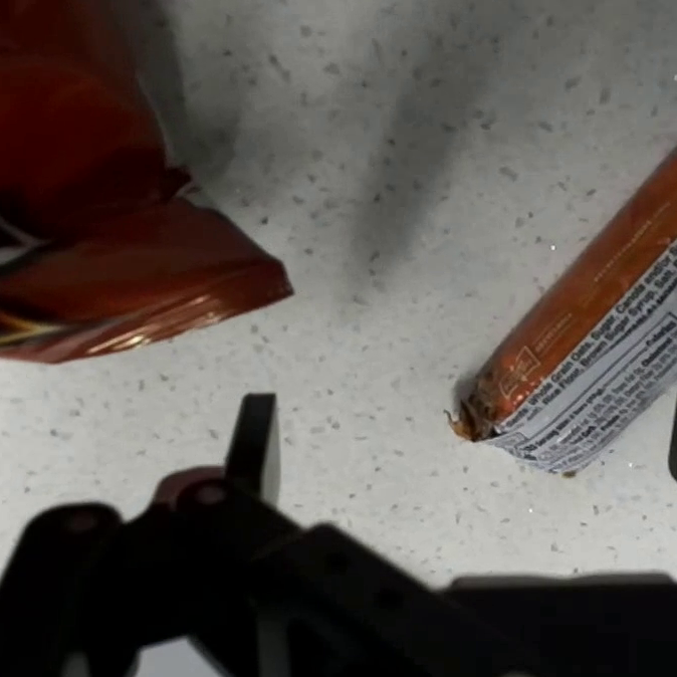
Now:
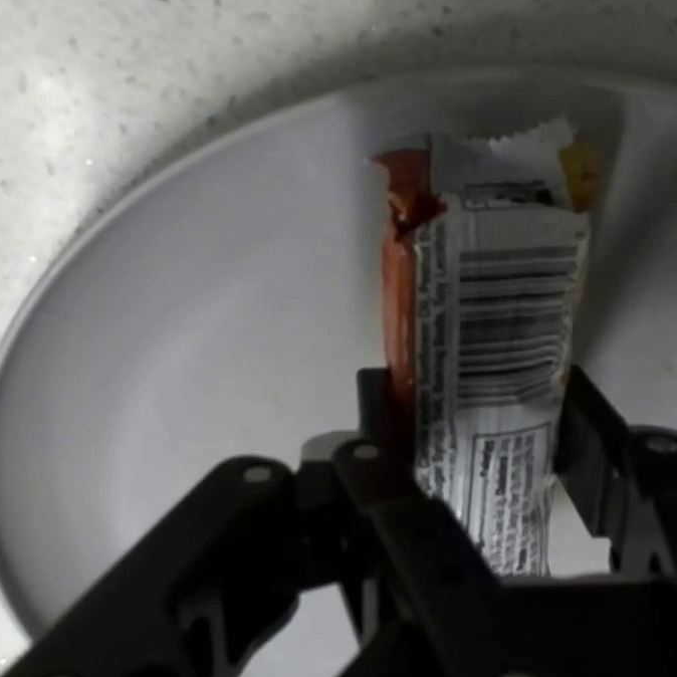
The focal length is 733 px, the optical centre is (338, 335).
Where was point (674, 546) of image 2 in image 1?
on the gripper
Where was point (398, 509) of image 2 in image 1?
on the gripper
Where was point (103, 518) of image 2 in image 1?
out of view
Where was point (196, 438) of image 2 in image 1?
out of view
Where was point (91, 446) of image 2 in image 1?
out of view
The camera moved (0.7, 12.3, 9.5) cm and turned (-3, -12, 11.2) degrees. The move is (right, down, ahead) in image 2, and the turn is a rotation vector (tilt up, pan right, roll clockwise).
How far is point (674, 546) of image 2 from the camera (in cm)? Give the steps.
Same point in image 1: it moves with the camera, so can't triangulate
Depth ≈ 9.1 cm
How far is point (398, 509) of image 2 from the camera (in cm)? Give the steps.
Same point in image 1: it moves with the camera, so can't triangulate
Depth ≈ 10.1 cm
